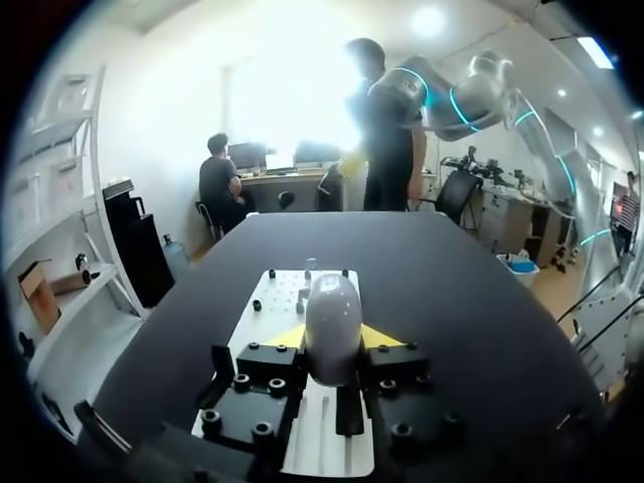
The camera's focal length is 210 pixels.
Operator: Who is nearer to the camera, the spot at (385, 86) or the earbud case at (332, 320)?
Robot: the earbud case at (332, 320)
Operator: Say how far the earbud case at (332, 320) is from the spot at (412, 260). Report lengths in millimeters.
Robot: 346 millimeters
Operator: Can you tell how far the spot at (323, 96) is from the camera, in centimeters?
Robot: 221.8 centimeters
